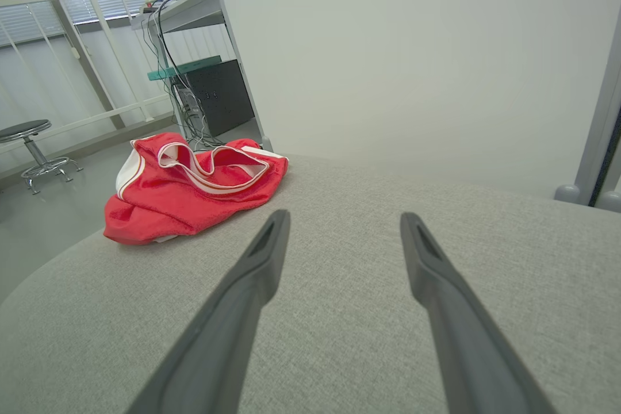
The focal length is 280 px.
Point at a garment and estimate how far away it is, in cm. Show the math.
Location: (181, 184)
Edges: (115, 185), (270, 198)
Apparent size = sqrt((270 - 115)^2 + (198 - 185)^2) = 156 px
Physical size ≈ 19.8 cm
Distance = focal length * physical size / apparent size = 280 * 19.8 / 156 = 35.5 cm
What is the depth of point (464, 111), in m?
0.60
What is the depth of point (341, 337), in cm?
20.2
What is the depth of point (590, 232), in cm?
26.4
